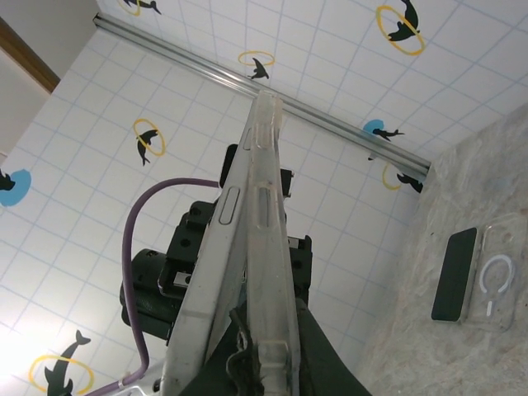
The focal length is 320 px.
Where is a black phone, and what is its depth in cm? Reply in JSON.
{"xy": [448, 304], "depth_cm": 46.8}
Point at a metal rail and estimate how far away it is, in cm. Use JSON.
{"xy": [413, 165], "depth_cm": 82.4}
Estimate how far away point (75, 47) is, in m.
2.06
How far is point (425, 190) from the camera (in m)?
0.74
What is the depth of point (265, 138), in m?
0.13
